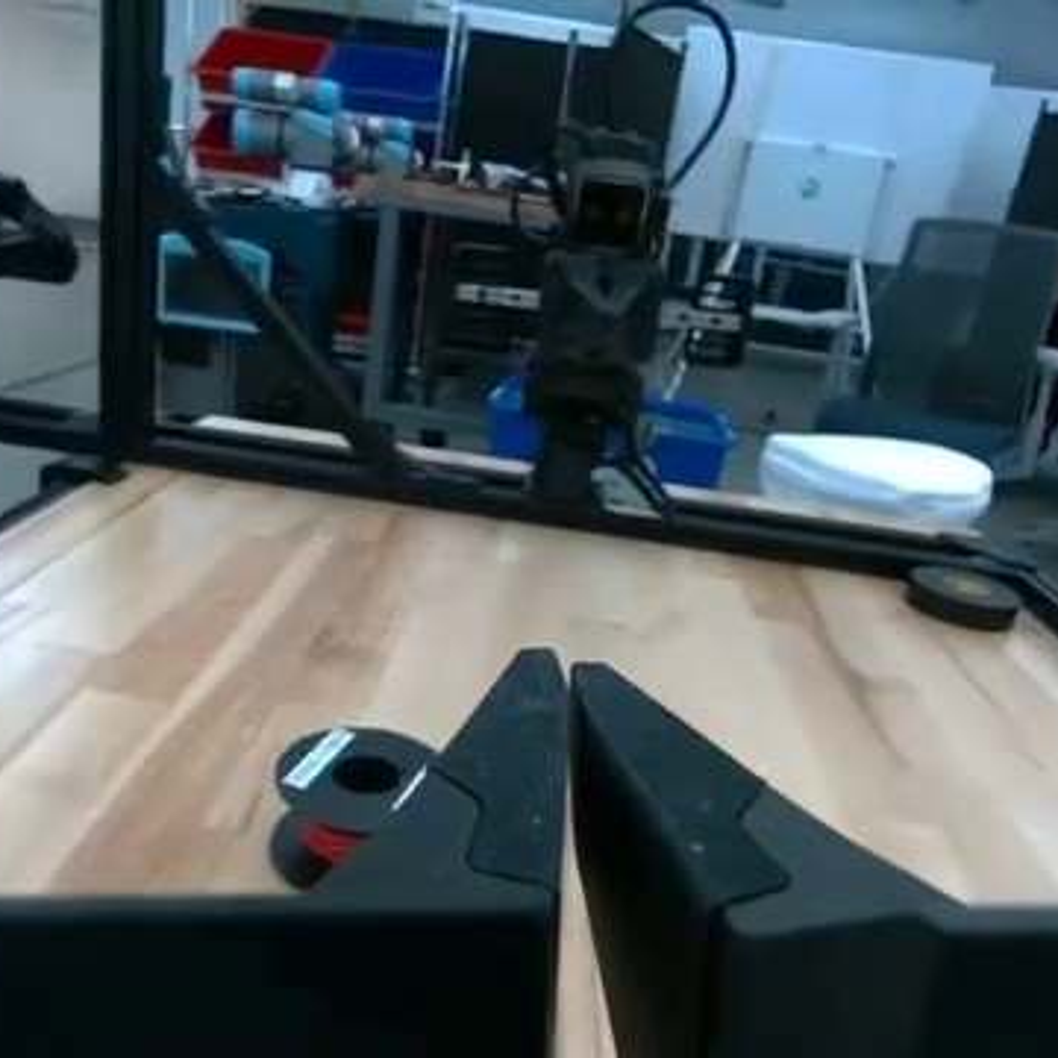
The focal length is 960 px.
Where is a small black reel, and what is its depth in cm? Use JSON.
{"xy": [351, 768], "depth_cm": 36.7}
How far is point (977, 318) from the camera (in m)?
2.860
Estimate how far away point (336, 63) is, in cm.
335.1
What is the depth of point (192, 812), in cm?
37.5
